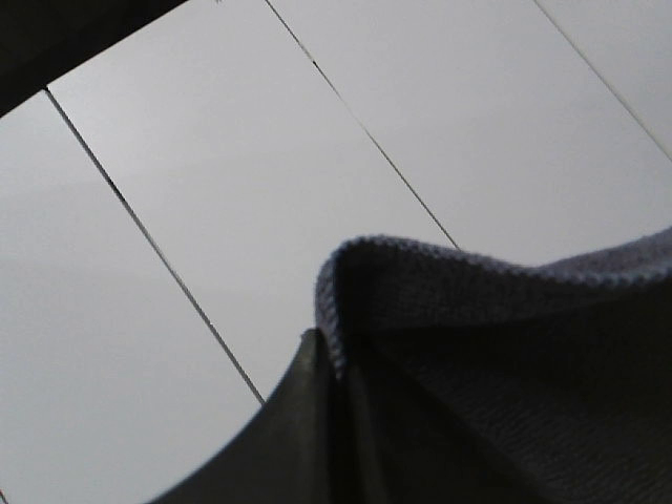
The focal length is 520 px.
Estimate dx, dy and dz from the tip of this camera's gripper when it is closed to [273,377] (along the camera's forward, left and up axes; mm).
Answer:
(589, 83, -171)

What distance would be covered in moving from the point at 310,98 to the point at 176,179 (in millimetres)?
240

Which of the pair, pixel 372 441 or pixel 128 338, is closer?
pixel 372 441

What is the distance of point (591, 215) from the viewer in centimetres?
78.9

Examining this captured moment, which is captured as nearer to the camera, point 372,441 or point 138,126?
point 372,441

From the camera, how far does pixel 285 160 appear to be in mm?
784

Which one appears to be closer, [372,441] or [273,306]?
[372,441]

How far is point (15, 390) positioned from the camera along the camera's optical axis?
0.671 m

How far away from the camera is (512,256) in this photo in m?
0.768

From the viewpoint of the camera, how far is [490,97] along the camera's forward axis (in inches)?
32.98

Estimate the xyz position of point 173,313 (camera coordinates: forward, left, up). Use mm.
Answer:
(709, 219, -115)

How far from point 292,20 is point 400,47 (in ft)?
0.592

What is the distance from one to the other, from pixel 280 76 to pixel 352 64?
4.59 inches

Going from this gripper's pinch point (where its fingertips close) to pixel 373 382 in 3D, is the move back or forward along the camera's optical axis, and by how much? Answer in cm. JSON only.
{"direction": "back", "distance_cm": 3.0}

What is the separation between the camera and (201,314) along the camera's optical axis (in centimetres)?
71.9

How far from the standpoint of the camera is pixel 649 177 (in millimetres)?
811

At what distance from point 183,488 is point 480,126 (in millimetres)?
823

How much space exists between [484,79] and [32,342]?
2.518 feet

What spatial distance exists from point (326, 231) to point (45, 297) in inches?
15.37

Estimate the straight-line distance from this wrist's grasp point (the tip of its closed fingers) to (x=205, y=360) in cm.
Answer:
62.2

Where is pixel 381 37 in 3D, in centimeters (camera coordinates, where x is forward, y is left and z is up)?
(85.1, -7.8, 31.4)

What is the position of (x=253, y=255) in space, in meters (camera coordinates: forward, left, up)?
(0.743, 0.116, -0.038)

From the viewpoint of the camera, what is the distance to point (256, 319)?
2.375 feet

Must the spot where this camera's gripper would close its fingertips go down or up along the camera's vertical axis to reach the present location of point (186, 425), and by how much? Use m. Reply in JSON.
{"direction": "down", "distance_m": 0.224}

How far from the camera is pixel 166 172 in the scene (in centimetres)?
75.4
